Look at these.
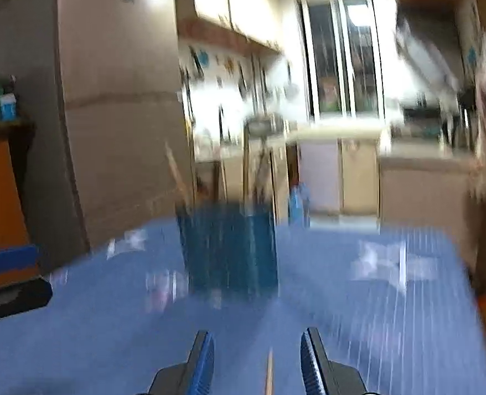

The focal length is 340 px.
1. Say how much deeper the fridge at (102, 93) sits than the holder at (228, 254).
0.53 m.
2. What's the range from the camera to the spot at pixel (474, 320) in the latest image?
0.34 m.
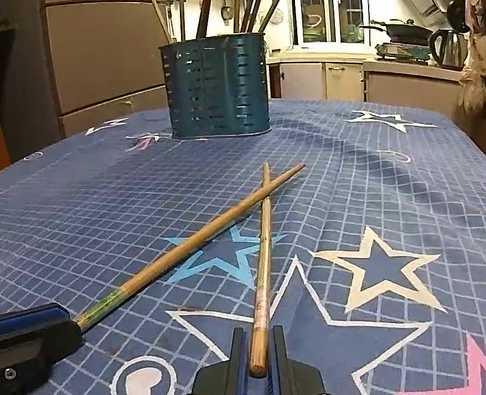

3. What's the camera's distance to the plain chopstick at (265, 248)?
0.18 m.
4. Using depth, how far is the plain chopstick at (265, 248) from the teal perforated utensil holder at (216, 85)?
0.31 m.
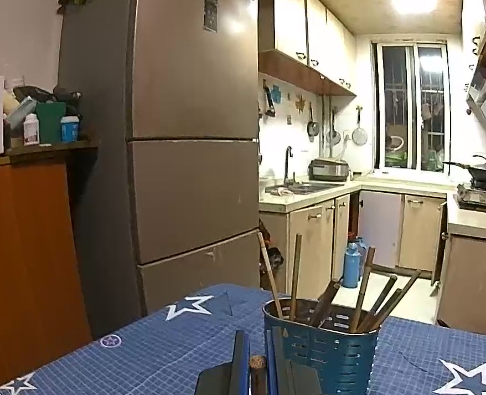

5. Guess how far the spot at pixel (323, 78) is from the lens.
2.54 m.
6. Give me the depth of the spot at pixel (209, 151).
1.10 m.
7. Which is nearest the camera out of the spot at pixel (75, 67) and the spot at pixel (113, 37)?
The spot at pixel (113, 37).
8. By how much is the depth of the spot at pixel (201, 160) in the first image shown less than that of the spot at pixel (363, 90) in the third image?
1.35 m.
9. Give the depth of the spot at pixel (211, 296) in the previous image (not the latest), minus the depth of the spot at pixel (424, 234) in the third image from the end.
-0.49 m.
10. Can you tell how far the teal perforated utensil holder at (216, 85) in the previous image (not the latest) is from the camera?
0.43 m.
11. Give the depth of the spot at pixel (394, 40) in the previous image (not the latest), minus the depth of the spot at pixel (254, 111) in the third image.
0.55 m.
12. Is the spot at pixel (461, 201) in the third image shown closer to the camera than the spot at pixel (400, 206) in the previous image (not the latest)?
No.
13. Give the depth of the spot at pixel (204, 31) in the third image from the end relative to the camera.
2.22 m.
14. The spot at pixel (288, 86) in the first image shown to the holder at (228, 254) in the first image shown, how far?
3.21 m.
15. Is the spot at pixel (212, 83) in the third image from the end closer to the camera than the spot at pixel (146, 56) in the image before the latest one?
No.
